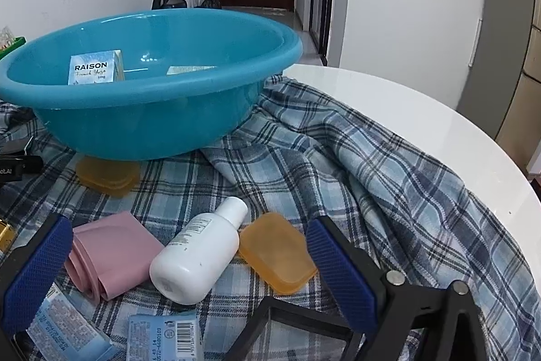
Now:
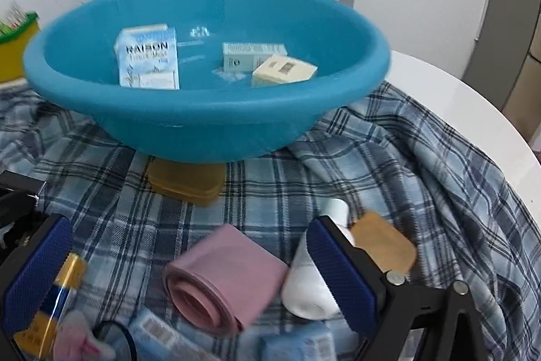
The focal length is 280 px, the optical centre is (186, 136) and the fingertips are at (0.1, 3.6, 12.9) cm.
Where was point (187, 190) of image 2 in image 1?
[103, 182]
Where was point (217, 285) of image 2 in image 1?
[89, 252]
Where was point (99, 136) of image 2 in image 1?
[52, 140]
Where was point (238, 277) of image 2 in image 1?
[114, 251]
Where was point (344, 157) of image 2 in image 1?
[258, 163]
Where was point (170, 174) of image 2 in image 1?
[98, 171]
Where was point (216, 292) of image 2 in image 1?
[85, 257]
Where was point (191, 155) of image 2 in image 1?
[111, 150]
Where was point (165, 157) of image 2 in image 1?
[93, 153]
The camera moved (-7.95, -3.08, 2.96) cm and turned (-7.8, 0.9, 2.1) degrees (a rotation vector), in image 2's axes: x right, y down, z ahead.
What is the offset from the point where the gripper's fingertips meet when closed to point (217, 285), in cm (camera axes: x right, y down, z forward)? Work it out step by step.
Match in image 1: (89, 252)
Lens distortion: too large to triangulate
Estimated depth: about 13.7 cm
Right of the camera: about 1.7 cm
Down from the camera: about 8.2 cm
From the fingertips = (right, down, depth) - fingertips = (1.7, 8.2, 13.7) - (0.1, 3.6, 12.9) = (1.6, 4.6, 0.8) cm
Between the fingers? no
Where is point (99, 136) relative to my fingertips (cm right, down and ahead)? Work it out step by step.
Match in image 1: (52, 140)
Lens distortion: too large to triangulate
Estimated depth: about 27.0 cm
Right of the camera: about -8.7 cm
Down from the camera: about 0.0 cm
From the fingertips = (right, down, depth) - fingertips = (-8.7, 0.0, 27.0) - (0.1, 3.6, 12.9) = (-8.8, -3.6, 14.1) cm
Between the fingers? no
